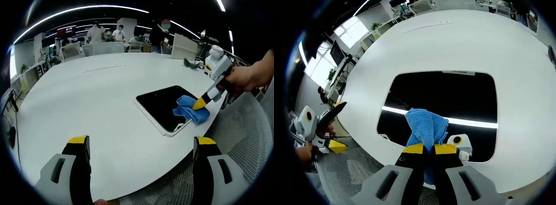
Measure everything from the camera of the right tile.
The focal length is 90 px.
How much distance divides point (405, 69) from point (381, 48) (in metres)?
0.367

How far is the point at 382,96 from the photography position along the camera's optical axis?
22.1 centimetres

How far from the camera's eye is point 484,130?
0.356ft

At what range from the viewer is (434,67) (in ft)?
0.644

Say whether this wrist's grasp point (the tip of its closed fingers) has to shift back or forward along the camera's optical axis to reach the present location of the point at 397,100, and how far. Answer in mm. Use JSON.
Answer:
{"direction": "forward", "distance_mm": 62}

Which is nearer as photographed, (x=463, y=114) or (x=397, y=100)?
(x=463, y=114)

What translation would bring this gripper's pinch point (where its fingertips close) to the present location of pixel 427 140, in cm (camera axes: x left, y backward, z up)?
(0.7, 3.0, 1.3)

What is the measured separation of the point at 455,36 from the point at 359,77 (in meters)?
0.478

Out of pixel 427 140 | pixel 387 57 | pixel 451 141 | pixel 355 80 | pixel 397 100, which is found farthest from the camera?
pixel 355 80

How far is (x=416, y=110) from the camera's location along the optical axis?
0.115m

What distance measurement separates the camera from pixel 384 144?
0.165 metres

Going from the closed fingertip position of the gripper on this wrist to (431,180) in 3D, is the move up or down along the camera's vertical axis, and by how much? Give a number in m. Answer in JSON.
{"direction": "down", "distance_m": 0.043}

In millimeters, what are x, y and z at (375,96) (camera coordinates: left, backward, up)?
(144, -236, 22)

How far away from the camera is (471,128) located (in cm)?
11.8

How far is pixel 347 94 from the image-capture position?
357 mm

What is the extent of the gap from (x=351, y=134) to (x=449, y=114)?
0.316 metres

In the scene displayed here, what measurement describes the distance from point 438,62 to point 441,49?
6.0 cm

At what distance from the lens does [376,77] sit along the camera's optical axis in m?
0.277

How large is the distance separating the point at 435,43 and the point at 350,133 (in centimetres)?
42.5

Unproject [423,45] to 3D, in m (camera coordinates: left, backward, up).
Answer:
(0.004, -0.262, 0.203)

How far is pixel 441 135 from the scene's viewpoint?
10.8cm

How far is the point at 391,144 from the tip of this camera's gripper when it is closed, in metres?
0.088

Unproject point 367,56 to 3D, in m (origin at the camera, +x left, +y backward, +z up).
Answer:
(0.396, -0.473, 0.335)

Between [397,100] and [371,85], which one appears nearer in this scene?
[397,100]

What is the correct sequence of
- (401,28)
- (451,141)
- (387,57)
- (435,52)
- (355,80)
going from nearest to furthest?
1. (451,141)
2. (435,52)
3. (387,57)
4. (355,80)
5. (401,28)

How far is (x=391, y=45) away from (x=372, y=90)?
0.937ft
